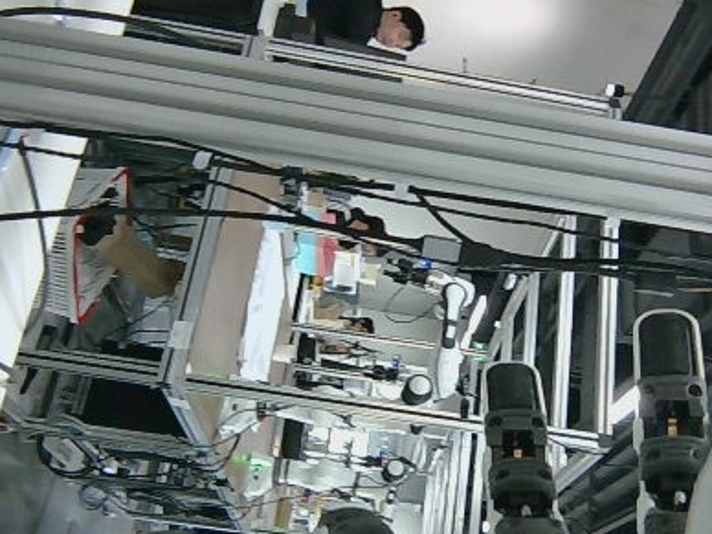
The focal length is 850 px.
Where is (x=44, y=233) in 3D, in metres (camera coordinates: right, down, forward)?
(-0.437, -0.045, 1.258)

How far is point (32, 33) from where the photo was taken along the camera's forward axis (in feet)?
1.885

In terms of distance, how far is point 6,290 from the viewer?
3.809 ft

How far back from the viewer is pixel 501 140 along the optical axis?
1.827 feet

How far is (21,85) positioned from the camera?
0.563 metres

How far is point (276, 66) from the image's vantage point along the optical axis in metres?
0.579

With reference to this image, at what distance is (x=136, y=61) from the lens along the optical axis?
1.870 ft

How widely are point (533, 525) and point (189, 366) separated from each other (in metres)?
2.215

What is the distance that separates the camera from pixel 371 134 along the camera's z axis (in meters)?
0.558

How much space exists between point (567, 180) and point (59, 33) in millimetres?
342

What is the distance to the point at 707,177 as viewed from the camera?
0.550 m

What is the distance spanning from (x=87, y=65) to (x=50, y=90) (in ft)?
0.091

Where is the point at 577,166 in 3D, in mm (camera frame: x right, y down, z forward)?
(146, -67, 555)

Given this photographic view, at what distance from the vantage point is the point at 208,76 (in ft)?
1.863

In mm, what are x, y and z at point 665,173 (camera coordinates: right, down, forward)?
(205, -63, 553)
